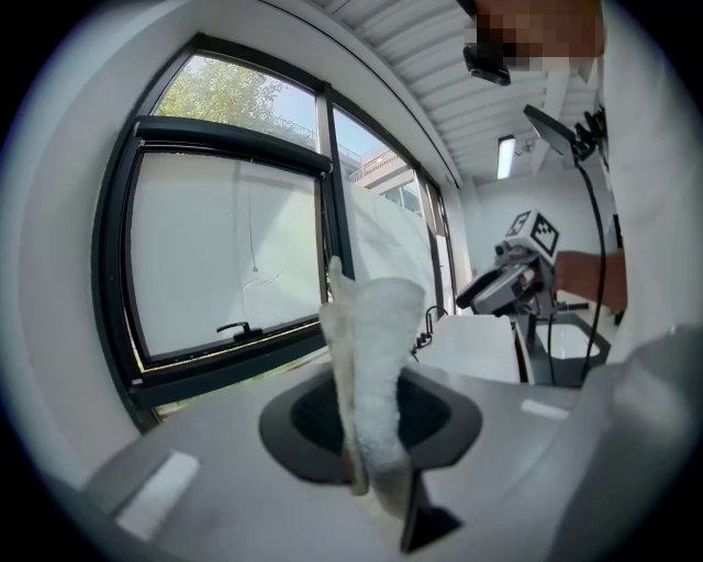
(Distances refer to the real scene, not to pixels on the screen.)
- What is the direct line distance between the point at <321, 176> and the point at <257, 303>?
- 679 mm
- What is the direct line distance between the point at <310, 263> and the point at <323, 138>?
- 773 mm
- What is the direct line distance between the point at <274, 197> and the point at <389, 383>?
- 769 mm
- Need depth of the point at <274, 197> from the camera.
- 622 mm
